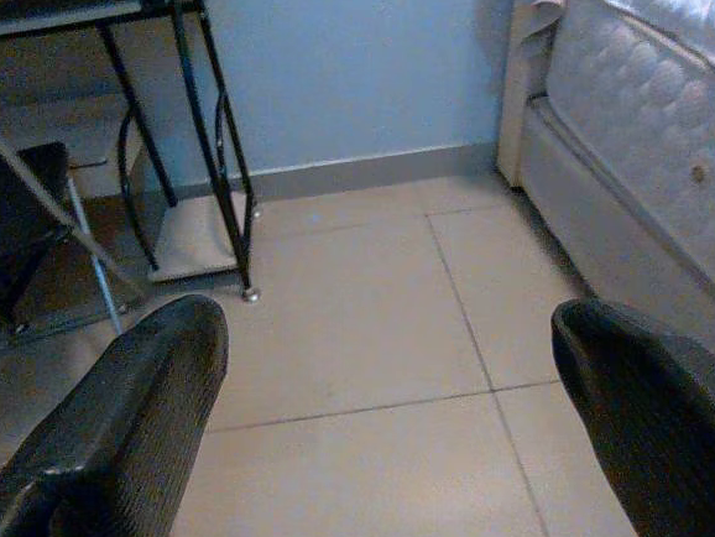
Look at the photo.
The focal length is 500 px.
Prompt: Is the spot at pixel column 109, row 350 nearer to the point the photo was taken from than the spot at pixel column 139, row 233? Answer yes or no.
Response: Yes

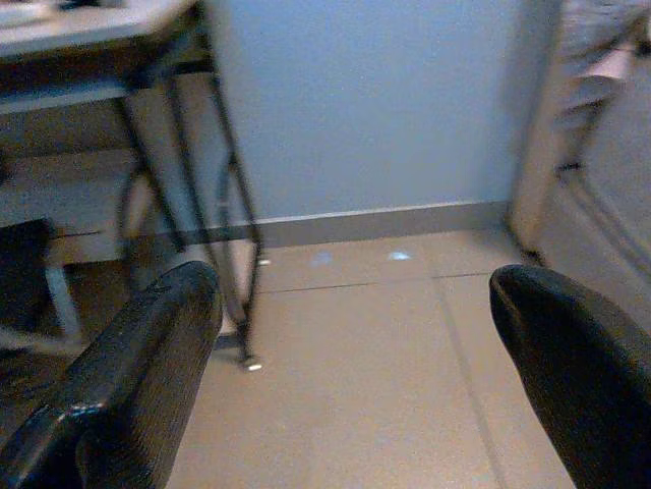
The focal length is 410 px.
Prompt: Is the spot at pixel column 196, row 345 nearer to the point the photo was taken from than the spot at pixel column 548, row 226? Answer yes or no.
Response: Yes

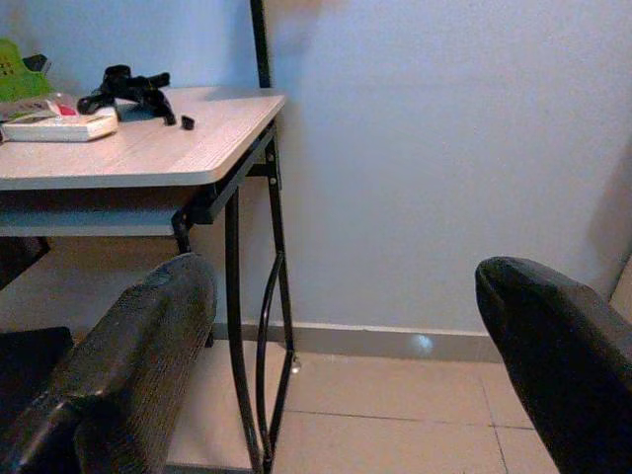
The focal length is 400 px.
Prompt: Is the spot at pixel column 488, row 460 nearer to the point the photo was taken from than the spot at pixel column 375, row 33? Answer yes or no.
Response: No

